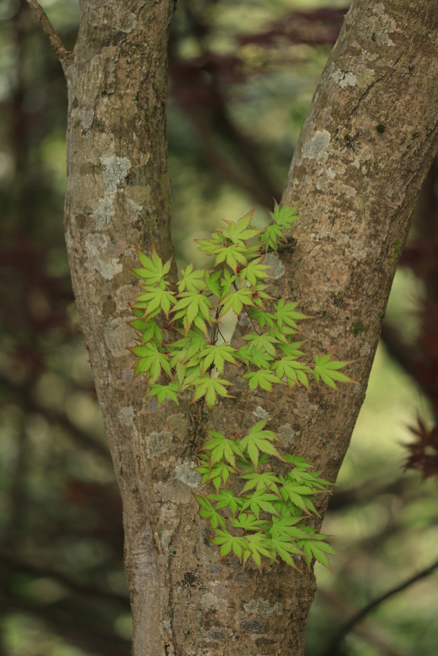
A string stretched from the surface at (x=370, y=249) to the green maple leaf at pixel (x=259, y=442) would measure 21.7cm.
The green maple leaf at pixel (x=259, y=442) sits 63.6cm from the camera.
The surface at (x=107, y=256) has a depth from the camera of 69.4cm.
